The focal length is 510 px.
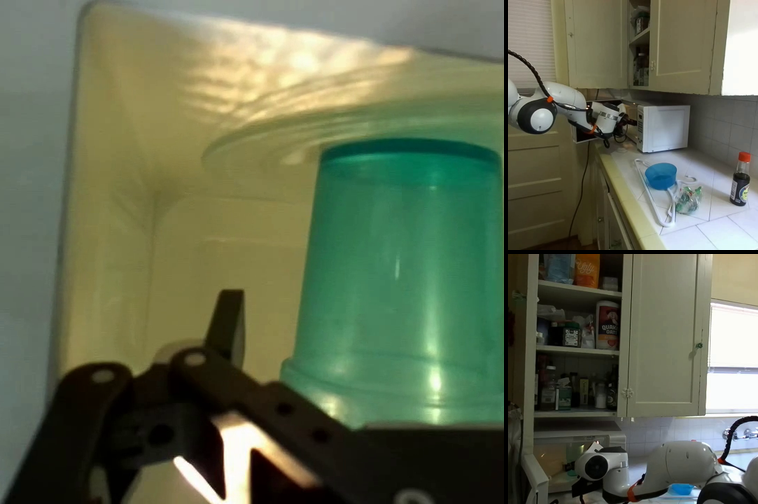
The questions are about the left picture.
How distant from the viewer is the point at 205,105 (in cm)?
15.9

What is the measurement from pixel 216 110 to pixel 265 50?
48 millimetres

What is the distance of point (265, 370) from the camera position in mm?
367

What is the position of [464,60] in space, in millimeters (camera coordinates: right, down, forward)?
(48, -43, 114)

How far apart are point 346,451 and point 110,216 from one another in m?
0.112

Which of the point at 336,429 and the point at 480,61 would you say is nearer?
the point at 336,429

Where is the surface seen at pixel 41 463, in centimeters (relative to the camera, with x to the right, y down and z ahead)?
(-3.4, 3.5, 8.6)

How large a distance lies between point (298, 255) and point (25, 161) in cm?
27.9

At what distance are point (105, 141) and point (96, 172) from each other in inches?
0.50

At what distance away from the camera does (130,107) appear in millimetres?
166

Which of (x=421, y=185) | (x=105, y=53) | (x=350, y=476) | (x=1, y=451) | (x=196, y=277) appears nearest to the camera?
(x=350, y=476)

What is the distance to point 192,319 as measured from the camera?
357mm

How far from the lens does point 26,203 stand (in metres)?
0.102

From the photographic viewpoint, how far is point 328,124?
16.7cm

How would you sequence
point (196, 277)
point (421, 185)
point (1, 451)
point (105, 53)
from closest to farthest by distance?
point (1, 451), point (105, 53), point (421, 185), point (196, 277)

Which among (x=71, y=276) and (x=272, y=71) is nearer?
(x=71, y=276)

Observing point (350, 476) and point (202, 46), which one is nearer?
point (350, 476)

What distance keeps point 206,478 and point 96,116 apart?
0.283ft

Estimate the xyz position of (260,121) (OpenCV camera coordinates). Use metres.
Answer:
(0.003, -0.043, 0.171)

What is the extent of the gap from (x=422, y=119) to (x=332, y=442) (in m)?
0.107

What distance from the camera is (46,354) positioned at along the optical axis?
0.337 ft

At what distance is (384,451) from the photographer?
78 millimetres

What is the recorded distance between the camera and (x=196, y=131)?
7.46 inches
